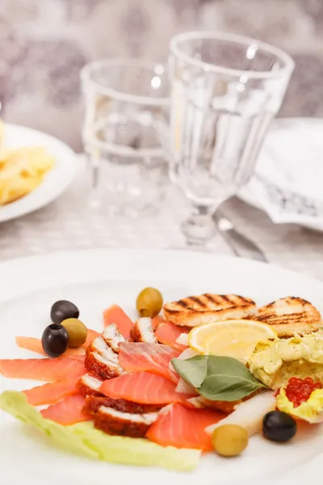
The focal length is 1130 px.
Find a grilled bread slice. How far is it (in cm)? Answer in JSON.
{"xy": [208, 309], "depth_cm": 74.3}
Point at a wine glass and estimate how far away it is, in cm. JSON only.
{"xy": [220, 117], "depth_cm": 85.3}
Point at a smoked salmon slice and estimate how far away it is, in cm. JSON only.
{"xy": [143, 389], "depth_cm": 65.9}
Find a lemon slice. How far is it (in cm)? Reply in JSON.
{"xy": [230, 338], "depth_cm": 70.4}
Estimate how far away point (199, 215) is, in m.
0.897
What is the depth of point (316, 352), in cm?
66.5
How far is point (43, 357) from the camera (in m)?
0.699
